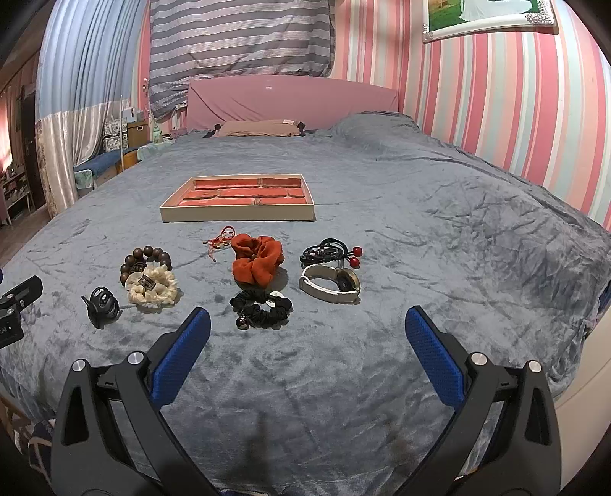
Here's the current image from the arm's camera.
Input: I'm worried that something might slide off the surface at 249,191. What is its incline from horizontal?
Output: 1°
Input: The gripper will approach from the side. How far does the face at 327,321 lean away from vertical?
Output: 90°
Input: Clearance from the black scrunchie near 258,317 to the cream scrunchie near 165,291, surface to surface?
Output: 7.2 cm
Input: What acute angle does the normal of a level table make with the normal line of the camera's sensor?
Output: 56°
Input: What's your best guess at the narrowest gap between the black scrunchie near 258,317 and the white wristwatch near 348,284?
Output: 3.5 cm
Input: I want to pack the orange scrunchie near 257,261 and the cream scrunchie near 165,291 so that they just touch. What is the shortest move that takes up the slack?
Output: 7.8 cm
